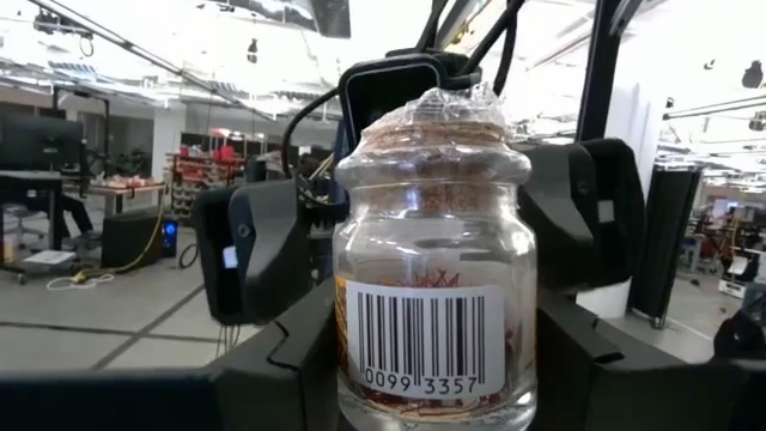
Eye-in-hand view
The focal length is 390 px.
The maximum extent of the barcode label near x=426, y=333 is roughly 2.9 centimetres.
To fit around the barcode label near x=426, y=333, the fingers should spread 2.0 centimetres.
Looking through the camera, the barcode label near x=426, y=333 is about 6.9 centimetres away.
